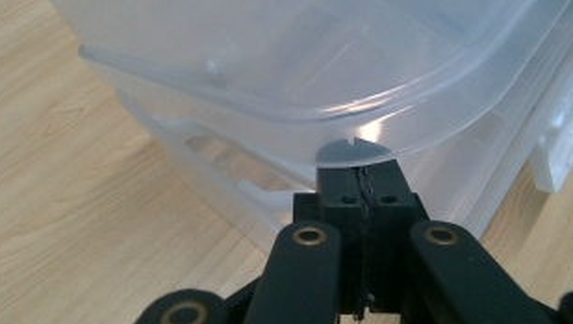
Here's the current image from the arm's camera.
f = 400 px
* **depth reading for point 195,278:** 253mm
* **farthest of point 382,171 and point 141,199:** Point 141,199
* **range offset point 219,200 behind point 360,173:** 162mm
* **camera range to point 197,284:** 251mm
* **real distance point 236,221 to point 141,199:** 68mm
